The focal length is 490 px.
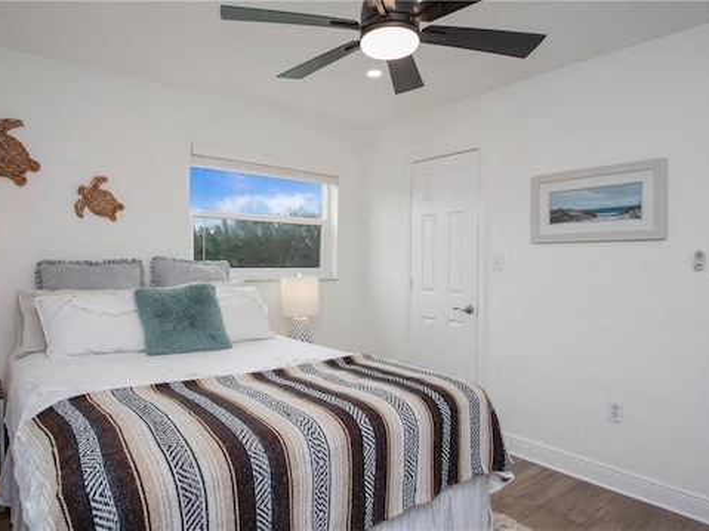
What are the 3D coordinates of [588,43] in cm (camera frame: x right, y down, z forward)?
(123, -118, 273)

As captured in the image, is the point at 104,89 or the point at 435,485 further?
the point at 104,89

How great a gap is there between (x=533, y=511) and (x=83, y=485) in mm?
2162

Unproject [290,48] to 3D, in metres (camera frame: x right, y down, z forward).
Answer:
(-0.35, -1.18, 2.66)

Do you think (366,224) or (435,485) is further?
(366,224)

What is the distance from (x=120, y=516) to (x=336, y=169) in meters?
3.38

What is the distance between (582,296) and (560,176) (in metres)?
0.72

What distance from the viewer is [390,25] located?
1.73 metres

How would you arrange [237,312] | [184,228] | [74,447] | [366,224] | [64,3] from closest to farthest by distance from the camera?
1. [74,447]
2. [64,3]
3. [237,312]
4. [184,228]
5. [366,224]

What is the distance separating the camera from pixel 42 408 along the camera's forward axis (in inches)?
59.2

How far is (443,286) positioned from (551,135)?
125 cm

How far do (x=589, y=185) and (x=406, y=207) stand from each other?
4.57 feet

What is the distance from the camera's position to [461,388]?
201 centimetres

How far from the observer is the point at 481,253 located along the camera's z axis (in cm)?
347

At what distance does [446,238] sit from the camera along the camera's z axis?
3699 millimetres

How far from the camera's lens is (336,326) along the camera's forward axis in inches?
165

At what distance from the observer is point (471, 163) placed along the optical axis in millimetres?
3538

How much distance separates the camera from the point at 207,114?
3390 mm

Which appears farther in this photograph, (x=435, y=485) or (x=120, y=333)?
(x=120, y=333)

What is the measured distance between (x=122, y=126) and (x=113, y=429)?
7.57 feet

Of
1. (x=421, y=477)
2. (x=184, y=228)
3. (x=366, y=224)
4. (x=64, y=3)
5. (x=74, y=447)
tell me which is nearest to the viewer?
(x=74, y=447)

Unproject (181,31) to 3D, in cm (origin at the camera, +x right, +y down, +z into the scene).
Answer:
(-89, -120, 246)

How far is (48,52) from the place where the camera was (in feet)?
8.68
